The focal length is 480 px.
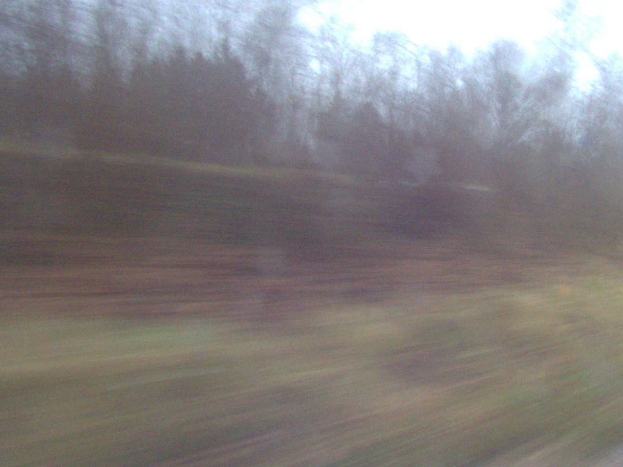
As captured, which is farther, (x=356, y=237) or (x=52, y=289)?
(x=356, y=237)

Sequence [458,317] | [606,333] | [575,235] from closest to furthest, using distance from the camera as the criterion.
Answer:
1. [458,317]
2. [606,333]
3. [575,235]

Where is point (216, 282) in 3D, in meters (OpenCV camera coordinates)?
(-1.10, 0.56, 5.74)

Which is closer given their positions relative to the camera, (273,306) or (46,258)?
(46,258)

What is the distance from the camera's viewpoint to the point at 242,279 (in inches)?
234

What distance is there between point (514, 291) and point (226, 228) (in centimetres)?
510

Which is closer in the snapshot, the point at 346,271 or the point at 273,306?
the point at 273,306

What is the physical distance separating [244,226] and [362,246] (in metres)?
1.90

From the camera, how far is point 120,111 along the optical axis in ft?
18.2

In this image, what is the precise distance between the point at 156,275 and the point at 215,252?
36.1 inches

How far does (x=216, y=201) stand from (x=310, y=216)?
1.42 metres

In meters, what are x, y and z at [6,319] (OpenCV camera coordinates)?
(-2.43, 0.67, 4.08)

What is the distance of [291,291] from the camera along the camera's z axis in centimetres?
603

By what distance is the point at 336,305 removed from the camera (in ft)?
19.3

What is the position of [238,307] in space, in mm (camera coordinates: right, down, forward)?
(-802, 794, 5428)

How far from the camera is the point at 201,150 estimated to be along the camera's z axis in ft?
21.2

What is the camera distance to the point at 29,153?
4932 mm

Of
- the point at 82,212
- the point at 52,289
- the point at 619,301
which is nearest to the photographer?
the point at 52,289

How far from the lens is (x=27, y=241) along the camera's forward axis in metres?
4.95

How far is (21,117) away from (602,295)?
10305mm

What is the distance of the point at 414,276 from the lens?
24.9 feet

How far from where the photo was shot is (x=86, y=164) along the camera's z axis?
5437 millimetres

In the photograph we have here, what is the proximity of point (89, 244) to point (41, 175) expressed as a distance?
794 mm
